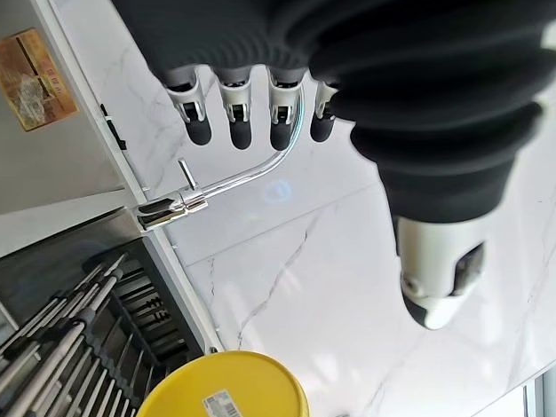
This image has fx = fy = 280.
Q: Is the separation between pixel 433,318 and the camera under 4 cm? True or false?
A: False
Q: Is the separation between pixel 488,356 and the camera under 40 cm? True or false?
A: False
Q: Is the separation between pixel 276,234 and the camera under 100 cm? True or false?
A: True
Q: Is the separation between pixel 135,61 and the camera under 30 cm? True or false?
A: False
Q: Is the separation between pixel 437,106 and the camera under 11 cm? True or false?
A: True
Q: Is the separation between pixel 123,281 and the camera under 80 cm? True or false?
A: True
